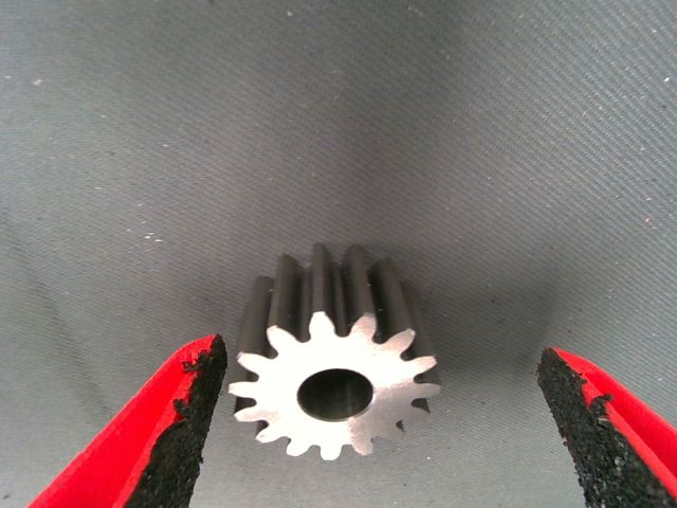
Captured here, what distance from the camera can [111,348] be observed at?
0.104 m

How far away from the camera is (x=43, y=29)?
6.8cm

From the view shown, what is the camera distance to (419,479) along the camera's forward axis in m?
0.144

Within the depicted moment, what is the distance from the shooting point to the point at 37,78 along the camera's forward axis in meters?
0.073

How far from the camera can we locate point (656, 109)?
8.2cm

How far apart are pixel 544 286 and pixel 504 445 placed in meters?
0.065

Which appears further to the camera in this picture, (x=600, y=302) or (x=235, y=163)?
(x=600, y=302)

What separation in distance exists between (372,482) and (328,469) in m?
0.018

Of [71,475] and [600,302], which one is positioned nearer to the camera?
[71,475]

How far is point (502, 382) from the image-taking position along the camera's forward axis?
12.1 cm

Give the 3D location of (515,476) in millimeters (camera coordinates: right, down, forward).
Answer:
(61, 79, 147)

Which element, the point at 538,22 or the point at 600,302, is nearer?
the point at 538,22

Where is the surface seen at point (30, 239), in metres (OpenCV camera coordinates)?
(-0.068, -0.004, 0.087)

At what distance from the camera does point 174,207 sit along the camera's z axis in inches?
3.39

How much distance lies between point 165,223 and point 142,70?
0.030 metres

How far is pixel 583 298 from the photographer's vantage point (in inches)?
4.18

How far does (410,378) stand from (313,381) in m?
0.022

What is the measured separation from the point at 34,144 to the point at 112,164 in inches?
0.56

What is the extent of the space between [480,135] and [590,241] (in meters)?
0.040

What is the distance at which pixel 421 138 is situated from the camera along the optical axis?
8.2 centimetres

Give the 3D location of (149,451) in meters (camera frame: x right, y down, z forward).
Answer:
(-0.031, 0.031, 0.065)

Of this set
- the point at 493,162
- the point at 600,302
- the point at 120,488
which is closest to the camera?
the point at 120,488

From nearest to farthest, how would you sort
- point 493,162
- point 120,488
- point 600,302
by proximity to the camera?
point 120,488, point 493,162, point 600,302
